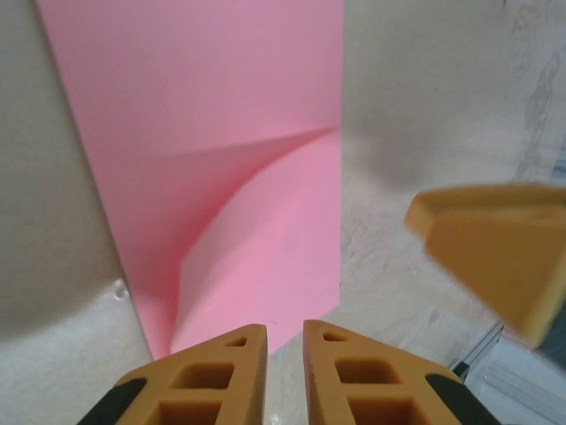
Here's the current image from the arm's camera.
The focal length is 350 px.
To line the hand up with the paper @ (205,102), how far left or right, and how far up or down? Tell me briefly.

Just 2.3 cm to the left and 5.6 cm up.

How far ahead of your fingertips is the paper, counting only the way the gripper faces? Tell me briefly.

3.5 cm more.

